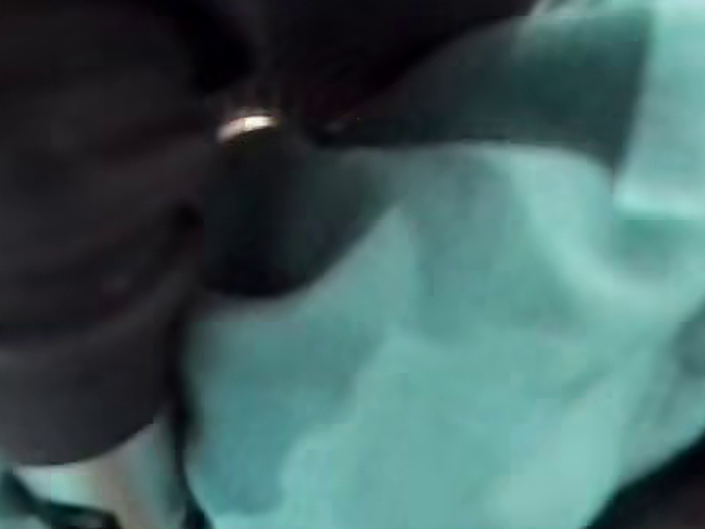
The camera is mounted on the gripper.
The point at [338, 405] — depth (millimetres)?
85
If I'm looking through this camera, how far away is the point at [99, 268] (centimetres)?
6.5
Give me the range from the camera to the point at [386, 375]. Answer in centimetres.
8.6
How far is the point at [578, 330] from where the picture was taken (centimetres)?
8.7
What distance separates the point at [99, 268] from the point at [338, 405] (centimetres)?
4.6
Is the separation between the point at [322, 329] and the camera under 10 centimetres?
Yep
